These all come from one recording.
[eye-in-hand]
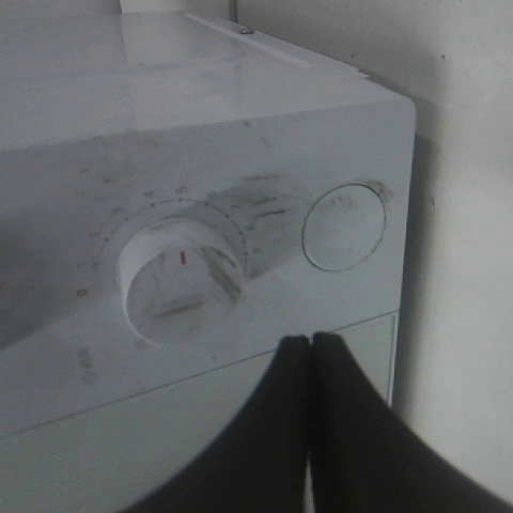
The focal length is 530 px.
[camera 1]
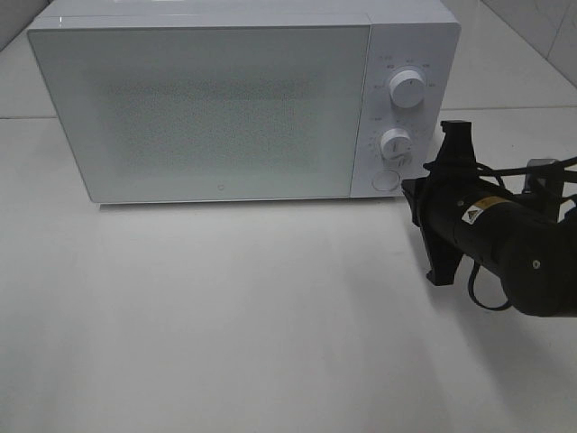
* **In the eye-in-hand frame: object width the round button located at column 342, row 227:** 3.5cm.
